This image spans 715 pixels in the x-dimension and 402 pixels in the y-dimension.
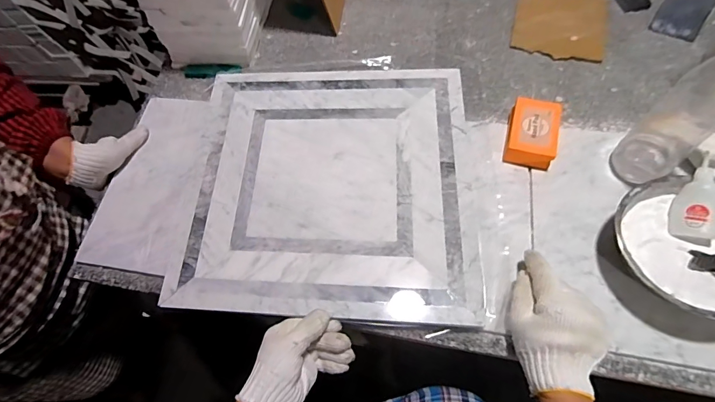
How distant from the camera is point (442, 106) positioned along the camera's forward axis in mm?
625

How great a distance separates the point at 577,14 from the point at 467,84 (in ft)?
0.79

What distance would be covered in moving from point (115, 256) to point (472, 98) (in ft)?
1.92

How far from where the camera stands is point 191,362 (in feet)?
4.08

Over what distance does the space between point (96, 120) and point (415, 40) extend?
1633mm

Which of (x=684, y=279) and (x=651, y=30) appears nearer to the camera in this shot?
(x=684, y=279)

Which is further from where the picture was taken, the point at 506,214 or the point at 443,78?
the point at 443,78

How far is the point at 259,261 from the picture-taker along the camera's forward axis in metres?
0.51

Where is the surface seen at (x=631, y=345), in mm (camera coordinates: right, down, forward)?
(301, 161, 477)

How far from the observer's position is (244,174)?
57.5cm

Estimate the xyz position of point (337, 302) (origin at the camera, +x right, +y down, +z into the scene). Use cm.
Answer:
(-2.6, 12.4, 48.5)

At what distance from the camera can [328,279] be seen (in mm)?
498

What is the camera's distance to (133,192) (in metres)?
0.57

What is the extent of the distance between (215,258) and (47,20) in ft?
4.82

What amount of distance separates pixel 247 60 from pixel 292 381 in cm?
52.6

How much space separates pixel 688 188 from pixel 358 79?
1.468 feet

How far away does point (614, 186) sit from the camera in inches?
22.55

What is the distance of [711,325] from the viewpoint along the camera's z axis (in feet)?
1.59

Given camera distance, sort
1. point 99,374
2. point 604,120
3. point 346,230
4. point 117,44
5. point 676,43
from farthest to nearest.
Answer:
point 117,44, point 99,374, point 676,43, point 604,120, point 346,230

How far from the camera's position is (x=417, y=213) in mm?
541

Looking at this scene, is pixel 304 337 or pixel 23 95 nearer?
pixel 304 337

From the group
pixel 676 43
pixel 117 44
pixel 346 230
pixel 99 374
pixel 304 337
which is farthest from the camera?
pixel 117 44

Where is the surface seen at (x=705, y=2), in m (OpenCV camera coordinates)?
(0.538, -0.308, 0.705)
